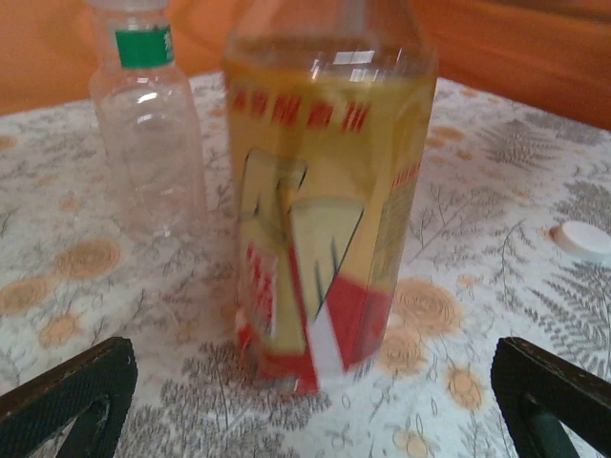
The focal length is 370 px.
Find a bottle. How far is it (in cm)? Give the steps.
Pixel: (140, 93)
Edge pixels: (100, 127), (193, 103)
Apparent span = √((193 - 100)² + (127 - 103)²) = 96 px
Physical span ≈ 5.4 cm
Distance from the camera = focal length × physical span / apparent span = 370 × 5.4 / 96 = 20.8 cm
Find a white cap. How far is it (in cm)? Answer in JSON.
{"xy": [579, 239], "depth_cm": 29.1}
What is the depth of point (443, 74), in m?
0.66
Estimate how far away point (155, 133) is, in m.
0.21
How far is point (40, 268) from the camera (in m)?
0.23
